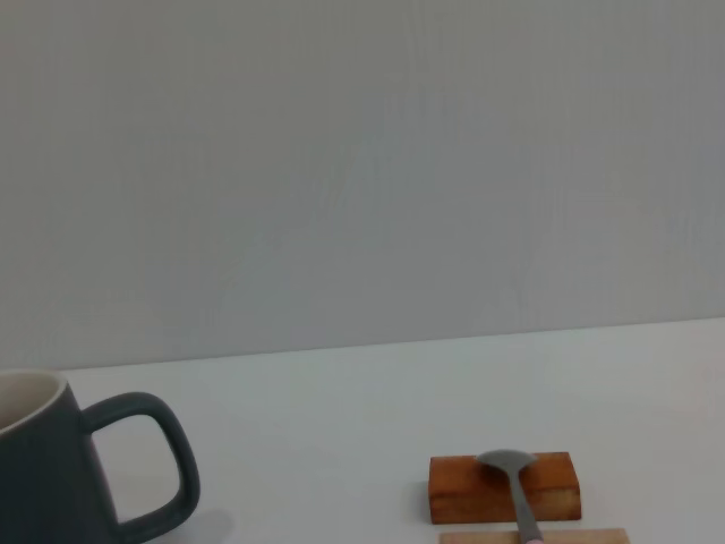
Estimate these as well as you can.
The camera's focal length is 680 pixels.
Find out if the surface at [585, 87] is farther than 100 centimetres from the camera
no

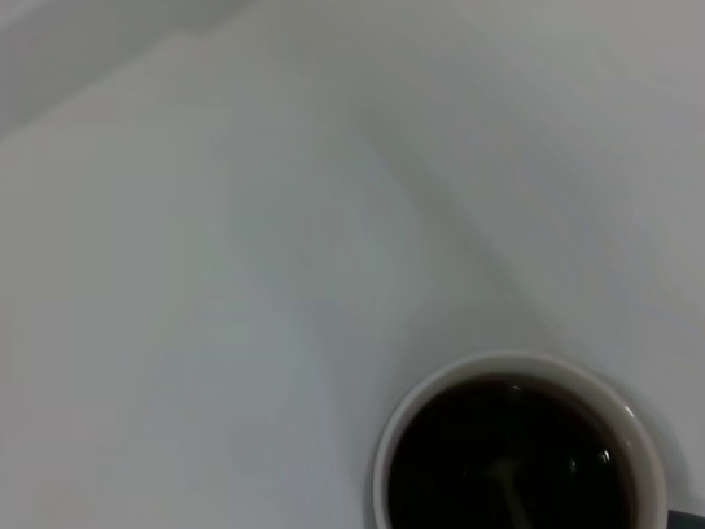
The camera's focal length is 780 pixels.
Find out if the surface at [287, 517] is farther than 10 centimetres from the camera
yes

